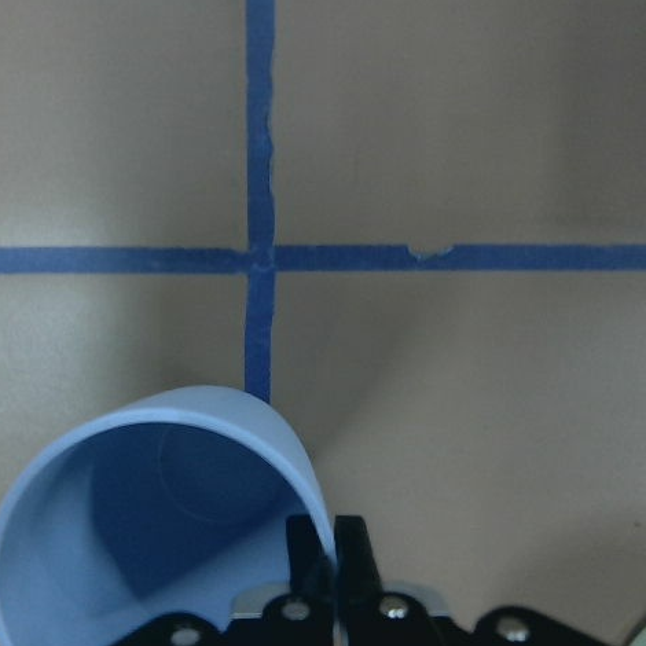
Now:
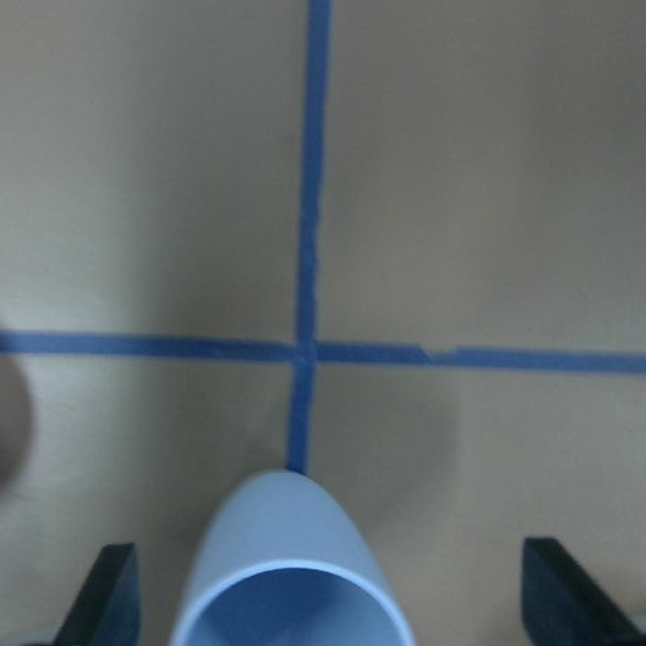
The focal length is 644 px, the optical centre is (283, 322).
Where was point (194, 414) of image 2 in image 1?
[132, 342]
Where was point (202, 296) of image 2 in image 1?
[132, 194]
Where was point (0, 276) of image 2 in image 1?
out of view
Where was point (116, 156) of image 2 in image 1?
[13, 18]
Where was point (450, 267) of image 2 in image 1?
[438, 146]
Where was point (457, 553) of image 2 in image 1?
[460, 502]
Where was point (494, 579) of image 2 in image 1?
[506, 533]
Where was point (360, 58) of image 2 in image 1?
out of view
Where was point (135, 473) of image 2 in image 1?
[66, 416]
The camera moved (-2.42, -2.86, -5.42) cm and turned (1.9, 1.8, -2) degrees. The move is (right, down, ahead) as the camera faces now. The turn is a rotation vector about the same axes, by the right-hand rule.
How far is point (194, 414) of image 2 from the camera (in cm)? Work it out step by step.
Same point in image 1: (132, 342)
Lens distortion: small
With the camera's turn undone = (132, 342) rotated by (-1.9, -1.8, 2) degrees = (109, 358)
Disparity in x = 109 - 194 = -85 px
Pixels from centre = 109 - 283 = -174 px
Depth = (focal length × move right - pixels from centre × move ahead) / disparity = (644 × (-2.42) - (-174) × (-5.42)) / (-85) = (-1558.48 - 943.08) / (-85) = -2501.56 / (-85) = 29.4 cm
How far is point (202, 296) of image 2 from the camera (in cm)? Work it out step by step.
Same point in image 1: (132, 194)
Lens distortion: small
With the camera's turn undone = (132, 194) rotated by (-1.9, -1.8, 2) degrees = (116, 210)
Disparity in x = 116 - 202 = -86 px
Pixels from centre = 116 - 283 = -167 px
Depth = (focal length × move right - pixels from centre × move ahead) / disparity = (644 × (-2.42) - (-167) × (-5.42)) / (-86) = (-1558.48 - 905.14) / (-86) = -2463.62 / (-86) = 28.6 cm
